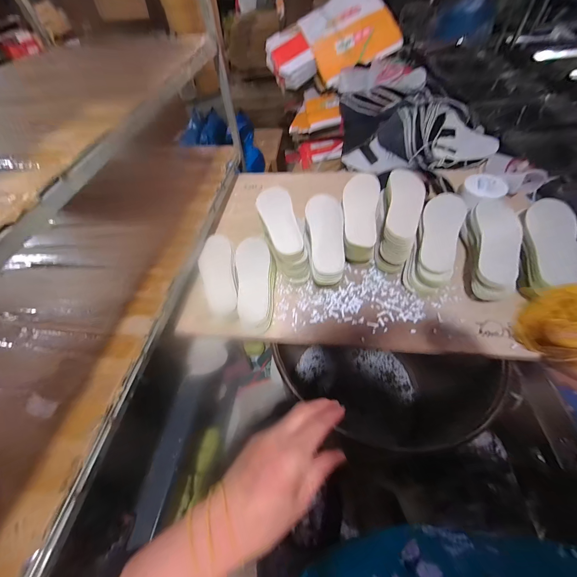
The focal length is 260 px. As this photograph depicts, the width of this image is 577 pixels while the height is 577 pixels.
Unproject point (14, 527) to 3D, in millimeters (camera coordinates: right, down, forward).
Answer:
(-357, 311, 341)

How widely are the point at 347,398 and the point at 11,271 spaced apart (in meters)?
1.119

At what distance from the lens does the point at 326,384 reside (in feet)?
3.625

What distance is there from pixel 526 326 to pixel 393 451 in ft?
3.024

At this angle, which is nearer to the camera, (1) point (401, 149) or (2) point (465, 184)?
(2) point (465, 184)

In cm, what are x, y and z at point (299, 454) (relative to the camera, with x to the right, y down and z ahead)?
(0.8, 12.9, 20.3)

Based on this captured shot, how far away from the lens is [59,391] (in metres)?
0.447

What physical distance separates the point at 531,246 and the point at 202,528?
0.727m

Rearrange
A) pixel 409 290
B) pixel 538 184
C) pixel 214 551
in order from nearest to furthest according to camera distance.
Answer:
1. pixel 214 551
2. pixel 409 290
3. pixel 538 184

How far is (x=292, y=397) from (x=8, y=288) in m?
0.940

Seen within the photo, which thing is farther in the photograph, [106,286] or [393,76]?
[393,76]

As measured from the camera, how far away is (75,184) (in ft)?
1.083

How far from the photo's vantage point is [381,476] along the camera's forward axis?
915 millimetres

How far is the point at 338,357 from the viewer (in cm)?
112.6

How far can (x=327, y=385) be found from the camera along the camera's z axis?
3.623 feet

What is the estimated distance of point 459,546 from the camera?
0.880 feet

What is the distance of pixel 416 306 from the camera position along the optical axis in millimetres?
575

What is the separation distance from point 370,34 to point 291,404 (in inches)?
57.80

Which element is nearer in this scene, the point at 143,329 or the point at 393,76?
the point at 143,329

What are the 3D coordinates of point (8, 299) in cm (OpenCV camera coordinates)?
(-64.6, 2.5, 60.5)

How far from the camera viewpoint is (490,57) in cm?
175.7

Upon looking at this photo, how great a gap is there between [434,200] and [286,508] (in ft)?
2.557

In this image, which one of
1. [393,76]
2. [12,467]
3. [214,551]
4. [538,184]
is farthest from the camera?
[393,76]
